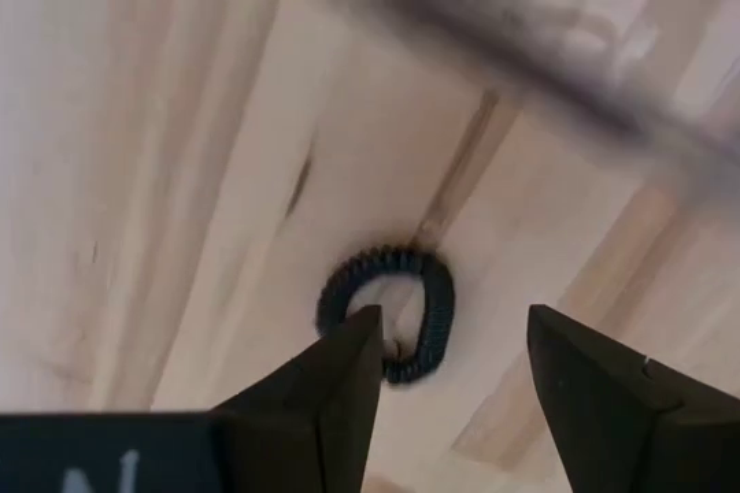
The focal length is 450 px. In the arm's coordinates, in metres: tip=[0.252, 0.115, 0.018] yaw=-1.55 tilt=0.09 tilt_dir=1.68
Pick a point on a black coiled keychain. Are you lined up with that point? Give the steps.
Black coiled keychain: pixel (388, 260)
Spot straight below the gripper: (459, 268)
Error right in the image ≈ -0.022 m
Error up in the image ≈ 0.004 m
Image right, in the arm's axes = (cos(yaw), sin(yaw)) = (cos(-1.55), sin(-1.55)) = (0.021, -1.000)
Image up, in the arm's axes = (-sin(yaw), cos(yaw)) = (1.000, 0.021)
Move = error right · image right + error up · image up = -0.022 · (0.021, -1.000) + 0.004 · (1.000, 0.021) = (0.004, 0.022) m
Target = tip + move = (0.252, 0.115) + (0.004, 0.022) = (0.256, 0.137) m
Length of the move = √(0.004² + 0.022²) = 0.022 m
Lined up (within 0.02 m)? 0.022 ≥ 0.02, so no
